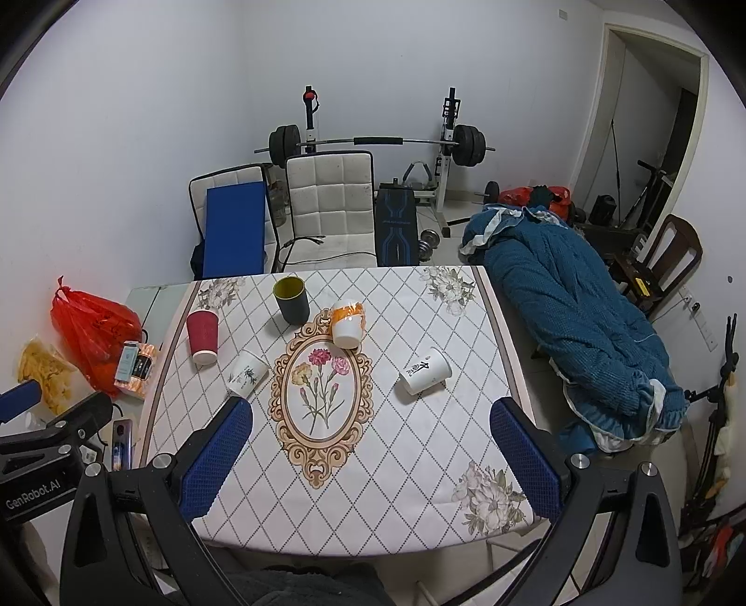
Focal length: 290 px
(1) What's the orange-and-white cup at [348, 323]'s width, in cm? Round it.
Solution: 7 cm
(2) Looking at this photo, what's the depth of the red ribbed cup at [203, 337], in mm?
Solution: 583 mm
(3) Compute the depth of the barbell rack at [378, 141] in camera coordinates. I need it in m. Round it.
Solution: 1.77 m
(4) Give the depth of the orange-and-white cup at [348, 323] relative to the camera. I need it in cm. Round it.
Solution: 61 cm
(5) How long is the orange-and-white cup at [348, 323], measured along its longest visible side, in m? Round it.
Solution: 0.10 m
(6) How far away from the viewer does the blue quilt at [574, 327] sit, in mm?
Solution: 1063 mm
